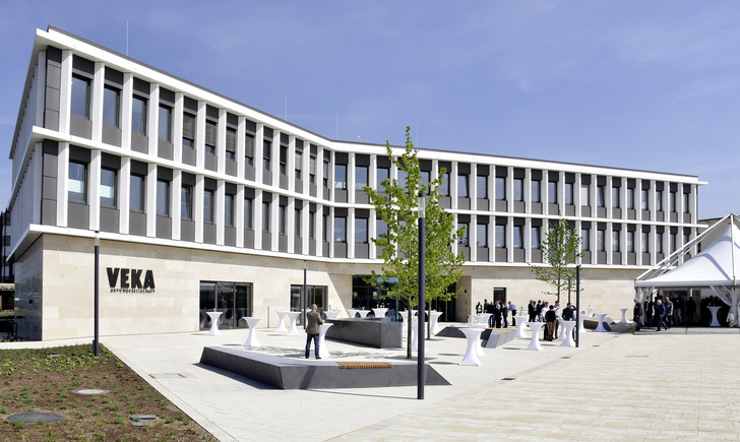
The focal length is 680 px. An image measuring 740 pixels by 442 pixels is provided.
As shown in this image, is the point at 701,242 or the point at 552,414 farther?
the point at 701,242

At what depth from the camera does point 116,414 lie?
33.5 feet

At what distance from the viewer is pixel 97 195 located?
26750 mm

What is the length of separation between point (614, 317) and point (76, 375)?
46.0 metres

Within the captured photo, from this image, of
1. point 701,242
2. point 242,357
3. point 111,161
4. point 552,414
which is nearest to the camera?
point 552,414

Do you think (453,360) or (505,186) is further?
(505,186)

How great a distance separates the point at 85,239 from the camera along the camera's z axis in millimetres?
26484

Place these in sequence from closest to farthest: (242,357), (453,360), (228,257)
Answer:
(242,357) < (453,360) < (228,257)

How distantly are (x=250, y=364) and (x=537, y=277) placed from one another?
1464 inches

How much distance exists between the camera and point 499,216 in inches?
1965

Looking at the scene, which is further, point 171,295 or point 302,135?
point 302,135

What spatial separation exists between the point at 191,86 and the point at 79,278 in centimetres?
1075

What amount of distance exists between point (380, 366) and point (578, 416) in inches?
177

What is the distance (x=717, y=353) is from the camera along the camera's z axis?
22797mm

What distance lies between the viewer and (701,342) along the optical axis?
27.8 metres

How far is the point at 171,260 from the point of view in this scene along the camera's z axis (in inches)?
1202

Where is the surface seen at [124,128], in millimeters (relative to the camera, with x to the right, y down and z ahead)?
(-10210, -3847, 28281)

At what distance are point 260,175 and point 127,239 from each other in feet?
33.4

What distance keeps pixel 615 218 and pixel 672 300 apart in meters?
11.3

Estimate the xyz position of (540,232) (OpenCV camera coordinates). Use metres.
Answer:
(12.80, 0.84, 51.12)

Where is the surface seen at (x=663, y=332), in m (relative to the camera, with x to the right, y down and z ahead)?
(14.80, 5.64, 34.31)

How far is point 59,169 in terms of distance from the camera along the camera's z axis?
1006 inches

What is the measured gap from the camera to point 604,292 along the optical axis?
52.5 metres
